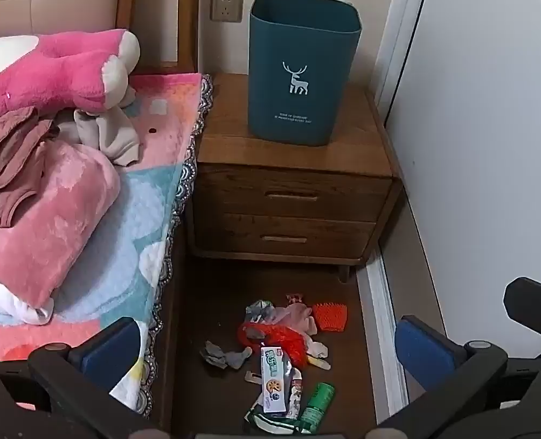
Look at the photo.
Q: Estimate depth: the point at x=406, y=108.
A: 103.5 cm
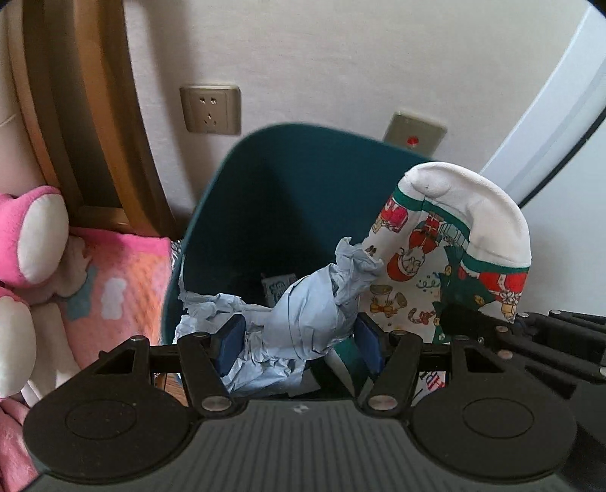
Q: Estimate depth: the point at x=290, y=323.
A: 11.7 cm
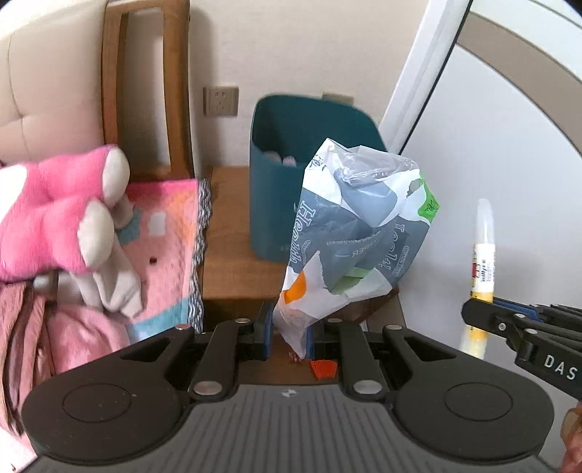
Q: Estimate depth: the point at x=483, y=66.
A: 34.3 cm
